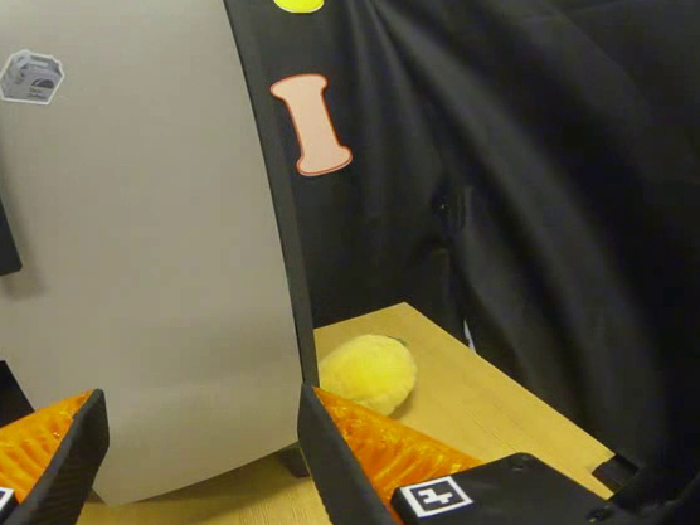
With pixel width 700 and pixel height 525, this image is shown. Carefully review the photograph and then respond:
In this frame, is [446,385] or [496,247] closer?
[446,385]

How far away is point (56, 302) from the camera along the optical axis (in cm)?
24.0

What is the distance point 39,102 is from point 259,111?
0.172 m

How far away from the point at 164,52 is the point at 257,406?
372 mm

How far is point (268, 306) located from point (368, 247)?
0.742m

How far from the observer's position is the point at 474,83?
852 millimetres

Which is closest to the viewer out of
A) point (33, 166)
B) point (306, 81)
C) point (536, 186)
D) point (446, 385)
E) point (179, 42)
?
point (33, 166)

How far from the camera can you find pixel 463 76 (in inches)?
34.07

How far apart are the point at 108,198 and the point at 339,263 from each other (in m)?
0.799

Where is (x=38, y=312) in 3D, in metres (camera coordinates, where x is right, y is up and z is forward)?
(-0.228, -0.051, 0.234)

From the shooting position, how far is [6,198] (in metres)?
0.200

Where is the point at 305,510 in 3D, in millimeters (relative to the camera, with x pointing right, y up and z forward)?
(-20, -357, 424)

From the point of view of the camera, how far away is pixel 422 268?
3.614 ft

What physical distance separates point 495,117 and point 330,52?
0.501 meters

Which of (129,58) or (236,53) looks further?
(236,53)

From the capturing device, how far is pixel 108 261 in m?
0.258

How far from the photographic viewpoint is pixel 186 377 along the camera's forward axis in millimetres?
320

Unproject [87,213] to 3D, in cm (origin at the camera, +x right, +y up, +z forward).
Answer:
(-18.5, 3.8, 24.0)

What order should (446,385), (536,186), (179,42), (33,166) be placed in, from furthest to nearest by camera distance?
1. (536,186)
2. (446,385)
3. (179,42)
4. (33,166)

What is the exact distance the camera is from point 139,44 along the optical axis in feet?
0.742

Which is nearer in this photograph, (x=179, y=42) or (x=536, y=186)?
(x=179, y=42)

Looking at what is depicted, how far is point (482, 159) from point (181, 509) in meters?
0.956

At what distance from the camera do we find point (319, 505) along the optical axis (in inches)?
17.07
